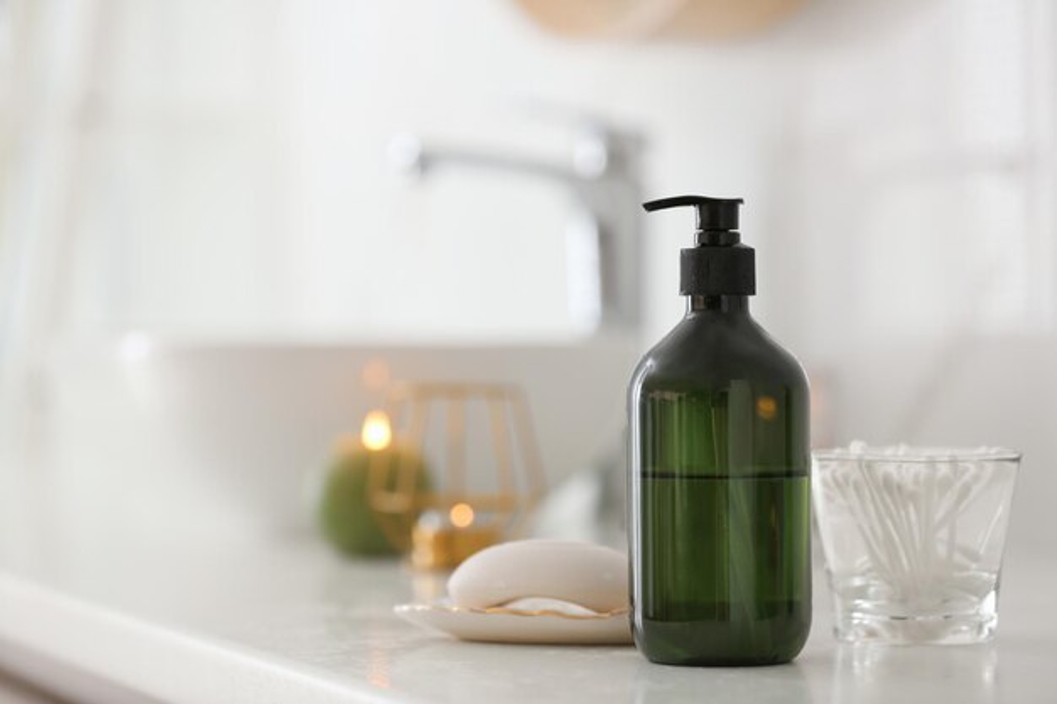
In this photo, of the glass cup and the spot at (x=836, y=58), the one closer to the camera is the glass cup.
Checking the green soap dispenser against the gold wire candle holder, the farther from the camera turns out to be the gold wire candle holder.
The spot at (x=826, y=227) is farther from the camera than the pump nozzle located at (x=713, y=249) by 0.69 m.
Seen from the camera, the lit candle located at (x=353, y=487) lies at a depth of 1.55 m.
The distance of the pump nozzle located at (x=713, y=249) from the spot at (x=1034, y=380) is about 0.53 m.
The real-world distance between the gold wire candle holder located at (x=458, y=470) and the glass cup located at (x=914, y=539) is approximately 0.67 m.
